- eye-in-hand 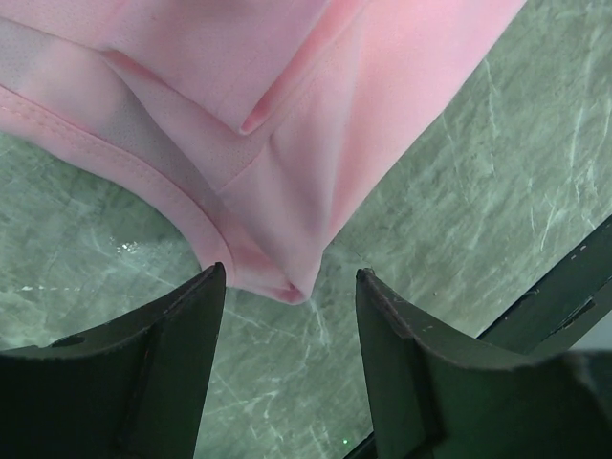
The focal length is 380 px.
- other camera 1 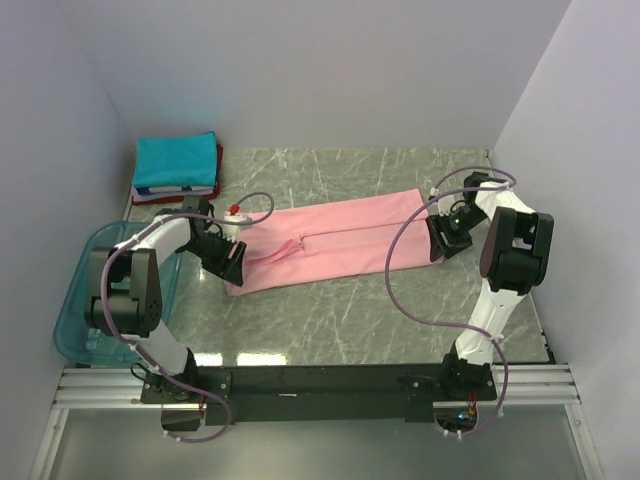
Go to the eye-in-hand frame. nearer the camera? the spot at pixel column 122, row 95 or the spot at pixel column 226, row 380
The spot at pixel column 122, row 95, by the look of it.

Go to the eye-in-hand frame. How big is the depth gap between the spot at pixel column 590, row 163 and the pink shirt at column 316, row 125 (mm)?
Just about 114 mm.

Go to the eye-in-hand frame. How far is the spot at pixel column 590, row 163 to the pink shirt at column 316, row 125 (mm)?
~224 mm

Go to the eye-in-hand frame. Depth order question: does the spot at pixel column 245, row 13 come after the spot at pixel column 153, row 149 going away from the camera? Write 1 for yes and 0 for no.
0

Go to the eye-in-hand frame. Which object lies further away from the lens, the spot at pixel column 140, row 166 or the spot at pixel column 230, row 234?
I'd go with the spot at pixel column 230, row 234.

